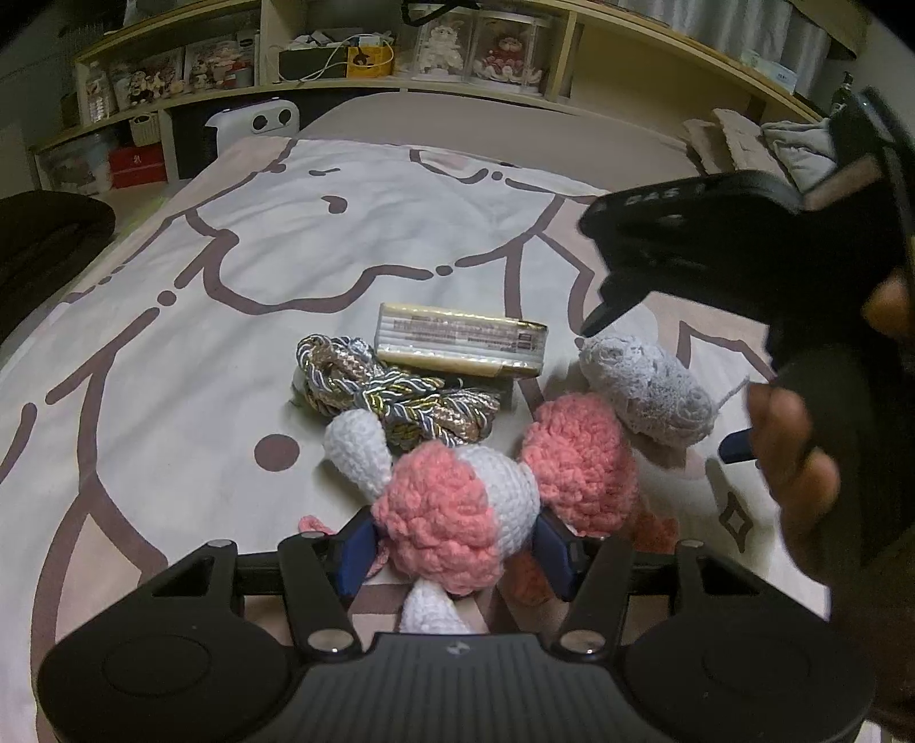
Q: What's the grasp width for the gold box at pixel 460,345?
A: 27 mm
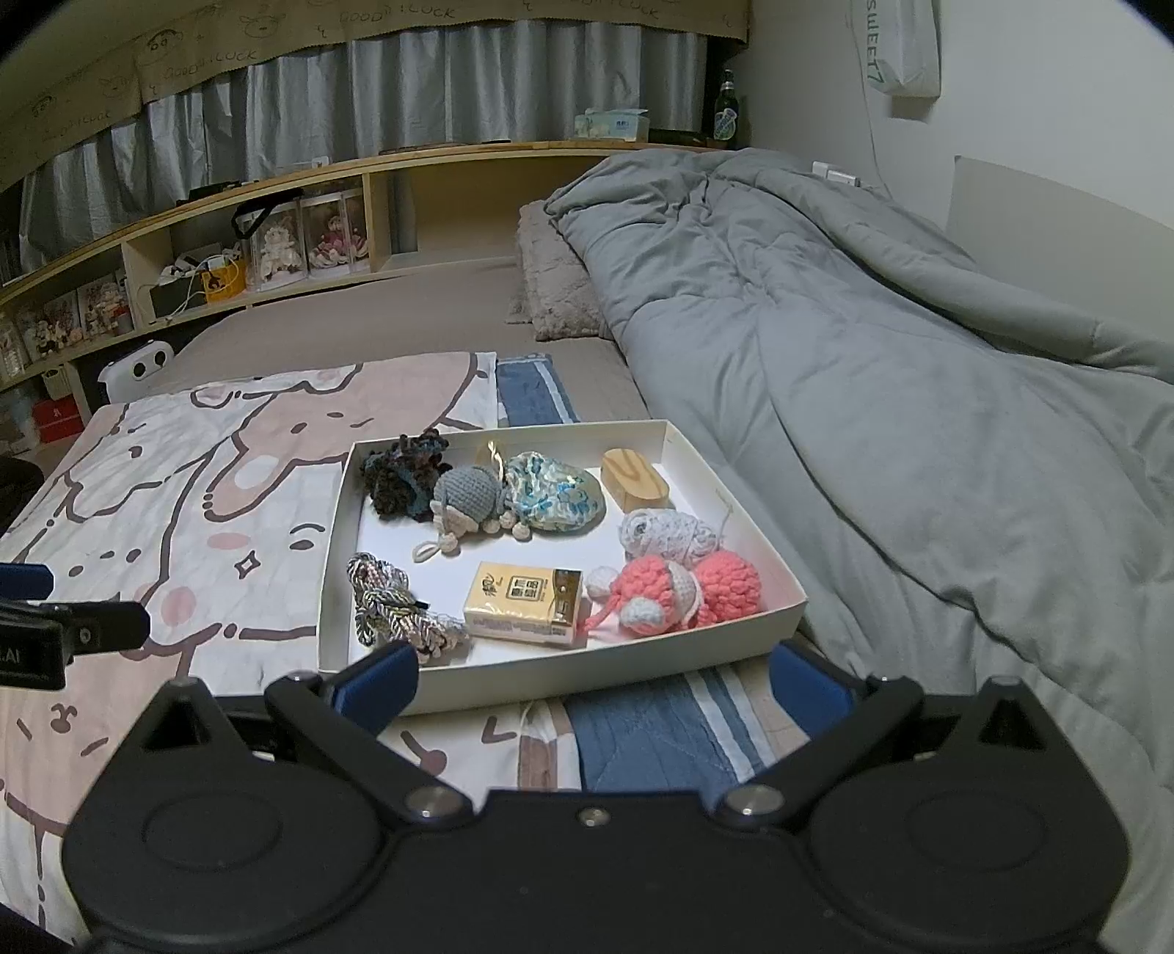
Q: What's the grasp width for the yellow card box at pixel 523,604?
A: 76 mm
